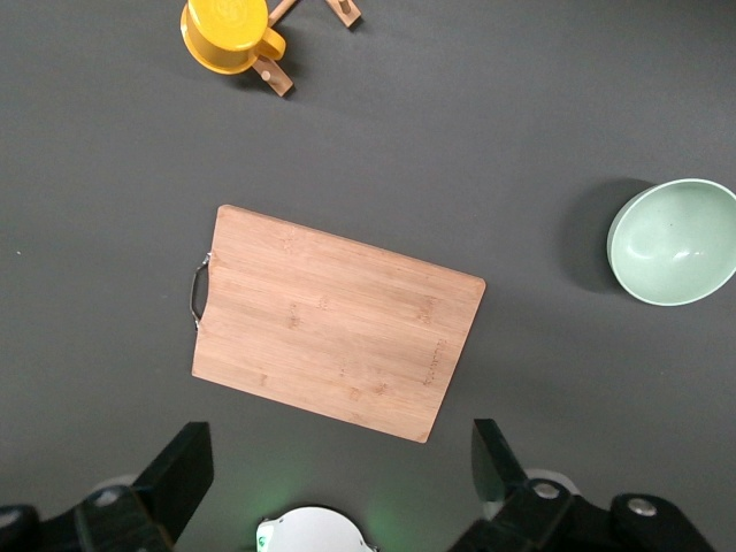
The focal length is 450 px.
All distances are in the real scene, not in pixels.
- Estimate the distance that separates pixel (93, 450) and pixel (484, 38). Tell me briefly.
- Straight line: 76.6 cm.
- Estimate the distance that separates pixel (121, 331) and pixel (662, 193). Tell me briefly.
- Straight line: 68.7 cm.
- Estimate the distance that separates pixel (108, 252) and pixel (328, 422). Tell me briefly.
- Straight line: 36.6 cm.
- Report the depth value at pixel (662, 193). Tell me briefly.
- Maybe 48.0 cm.
- Find the distance between pixel (328, 422) and the camera. Tell me briefly.
- 61.6 cm, roughly.
- Check whether pixel (87, 94) lies at a greater depth than pixel (121, 331). Answer yes or no.
- no
- Figure out whether pixel (93, 450) or pixel (108, 252) is nearer the camera. Tell me briefly.
- Pretty sure it's pixel (108, 252).
